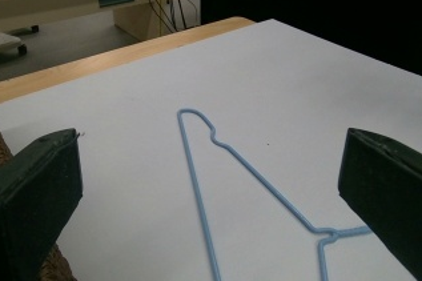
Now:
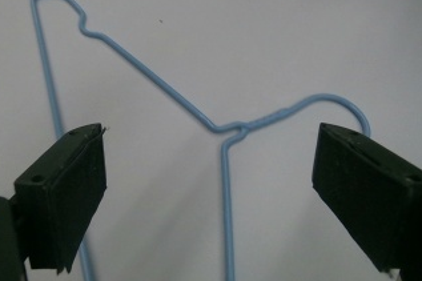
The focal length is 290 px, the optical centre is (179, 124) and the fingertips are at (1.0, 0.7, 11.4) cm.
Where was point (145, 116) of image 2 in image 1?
[261, 212]
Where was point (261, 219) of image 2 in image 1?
out of view
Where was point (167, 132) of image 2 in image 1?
[276, 225]
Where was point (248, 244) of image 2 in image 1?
out of view
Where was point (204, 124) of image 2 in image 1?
[304, 224]
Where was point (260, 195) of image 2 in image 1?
out of view
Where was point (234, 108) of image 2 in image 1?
[327, 217]
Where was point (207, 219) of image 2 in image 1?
out of view
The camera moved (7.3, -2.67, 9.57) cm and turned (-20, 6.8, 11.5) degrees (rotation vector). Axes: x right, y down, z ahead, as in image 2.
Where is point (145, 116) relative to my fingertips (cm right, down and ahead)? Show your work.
Same point in image 1: (261, 212)
Lens distortion: small
Without the rotation = (261, 212) rotated by (20, -6.8, -11.5) degrees = (228, 94)
Parallax in x = 228 - 145 = 83 px
Pixels from centre = 228 - 179 = 49 px
Depth = (focal length * move right - pixels from centre * move ahead) / parallax = (290 * 7.3 - 49 * 9.57) / 83 = (2117 - 468.93) / 83 = 1648.07 / 83 = 19.9 cm
Right of the camera = (x - centre x) * depth / focal length = (145 - 179) * 19.9 / 290 = -2.3 cm
Down from the camera = (y - centre y) * depth / focal length = (116 - 124) * 19.9 / 290 = -0.5 cm
Offset = (right, down, depth) - fingertips = (-2.3, -0.5, 19.9) - (1.0, 0.7, 11.4) = (-3.3, -1.2, 8.5) cm
Between the fingers? no
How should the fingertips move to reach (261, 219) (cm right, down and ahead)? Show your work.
Same point in image 1: out of view, so can't triangulate
Depth: about 16.8 cm
Right of the camera = (x - centre x) * depth / focal length = (261 - 179) * 16.8 / 290 = 4.8 cm
Down from the camera = (y - centre y) * depth / focal length = (219 - 124) * 16.8 / 290 = 5.5 cm
Offset = (right, down, depth) - fingertips = (4.8, 5.5, 16.8) - (1.0, 0.7, 11.4) = (3.8, 4.8, 5.4) cm
Between the fingers? no
